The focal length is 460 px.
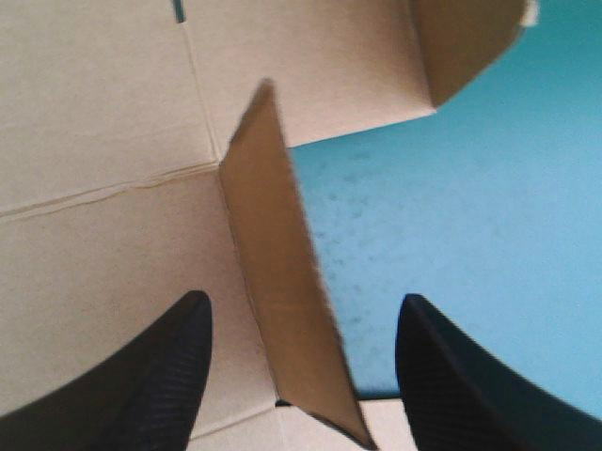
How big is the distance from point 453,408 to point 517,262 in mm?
158

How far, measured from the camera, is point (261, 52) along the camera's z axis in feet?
0.656

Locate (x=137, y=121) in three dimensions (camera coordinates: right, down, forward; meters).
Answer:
(-0.064, -0.033, 0.184)

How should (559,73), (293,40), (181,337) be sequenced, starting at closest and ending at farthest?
(181,337) < (293,40) < (559,73)

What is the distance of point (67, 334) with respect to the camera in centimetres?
17.4

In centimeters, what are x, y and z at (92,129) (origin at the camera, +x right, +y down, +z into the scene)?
(-8.0, -2.9, 18.1)

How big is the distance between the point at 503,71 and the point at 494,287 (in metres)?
0.104

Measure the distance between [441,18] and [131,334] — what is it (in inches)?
7.32

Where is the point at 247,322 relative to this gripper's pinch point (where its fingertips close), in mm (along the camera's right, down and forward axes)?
(-23, 16, 68)

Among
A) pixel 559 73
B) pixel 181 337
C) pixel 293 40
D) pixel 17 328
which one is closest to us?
pixel 181 337

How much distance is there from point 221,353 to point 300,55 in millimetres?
130

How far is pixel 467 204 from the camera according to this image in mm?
218

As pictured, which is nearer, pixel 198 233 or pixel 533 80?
pixel 198 233

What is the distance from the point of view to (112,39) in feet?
0.603

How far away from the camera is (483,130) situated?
22.2 centimetres

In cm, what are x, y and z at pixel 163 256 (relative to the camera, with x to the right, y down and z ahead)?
(-5.4, 2.1, 18.4)

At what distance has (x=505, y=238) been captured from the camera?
221 millimetres

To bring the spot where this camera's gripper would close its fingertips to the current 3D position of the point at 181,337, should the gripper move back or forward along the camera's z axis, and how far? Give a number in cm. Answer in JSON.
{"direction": "back", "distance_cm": 2.8}

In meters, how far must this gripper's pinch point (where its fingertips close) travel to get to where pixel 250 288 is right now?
0.068

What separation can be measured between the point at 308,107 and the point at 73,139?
0.095 m

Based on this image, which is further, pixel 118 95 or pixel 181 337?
pixel 118 95

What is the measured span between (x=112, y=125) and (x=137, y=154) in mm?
15

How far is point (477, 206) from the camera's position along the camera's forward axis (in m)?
0.219

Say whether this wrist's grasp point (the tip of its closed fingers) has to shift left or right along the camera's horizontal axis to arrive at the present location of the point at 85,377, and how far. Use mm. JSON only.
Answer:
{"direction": "left", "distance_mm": 37}

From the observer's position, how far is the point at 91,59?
0.183 meters

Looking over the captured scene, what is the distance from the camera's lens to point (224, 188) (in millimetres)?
187

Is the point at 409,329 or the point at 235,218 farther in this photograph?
the point at 235,218
